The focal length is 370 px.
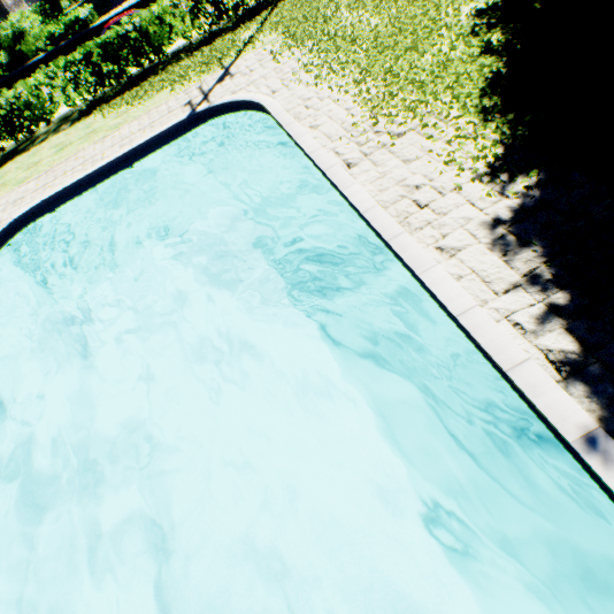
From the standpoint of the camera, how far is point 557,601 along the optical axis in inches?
172

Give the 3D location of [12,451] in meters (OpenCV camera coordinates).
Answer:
(-7.27, 3.56, 9.34)

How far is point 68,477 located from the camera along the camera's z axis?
334 inches

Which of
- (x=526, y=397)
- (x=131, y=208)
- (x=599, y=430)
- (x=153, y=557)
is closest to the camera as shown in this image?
(x=599, y=430)

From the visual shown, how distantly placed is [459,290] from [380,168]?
124 inches

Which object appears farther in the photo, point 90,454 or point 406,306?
point 90,454

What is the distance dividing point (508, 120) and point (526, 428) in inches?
198

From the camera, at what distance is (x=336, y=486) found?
613 centimetres

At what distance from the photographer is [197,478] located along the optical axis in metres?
7.21

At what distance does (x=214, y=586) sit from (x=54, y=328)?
34.7 ft

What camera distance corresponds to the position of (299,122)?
8.74 meters

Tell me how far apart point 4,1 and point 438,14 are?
102585mm

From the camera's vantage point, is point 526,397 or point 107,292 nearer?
point 526,397

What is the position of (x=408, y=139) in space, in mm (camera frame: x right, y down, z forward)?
(1916, -3139, 6801)

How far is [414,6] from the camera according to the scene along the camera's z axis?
10263mm

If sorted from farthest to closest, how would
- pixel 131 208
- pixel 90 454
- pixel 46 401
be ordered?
1. pixel 131 208
2. pixel 46 401
3. pixel 90 454

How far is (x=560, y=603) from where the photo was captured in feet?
14.3

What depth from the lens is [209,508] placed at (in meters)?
6.75

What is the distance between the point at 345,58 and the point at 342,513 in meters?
10.8

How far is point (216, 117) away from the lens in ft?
38.2

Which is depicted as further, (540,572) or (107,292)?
(107,292)

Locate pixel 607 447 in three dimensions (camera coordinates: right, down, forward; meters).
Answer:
(2.62, 1.22, 3.15)

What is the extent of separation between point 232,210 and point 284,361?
715cm
